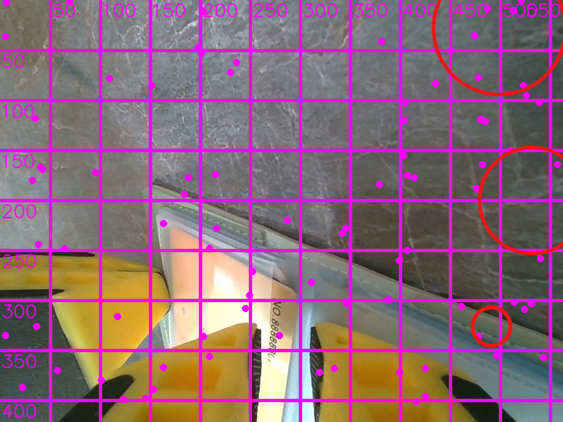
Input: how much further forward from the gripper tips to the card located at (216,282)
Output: approximately 3 cm
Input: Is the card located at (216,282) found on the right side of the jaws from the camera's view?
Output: nope
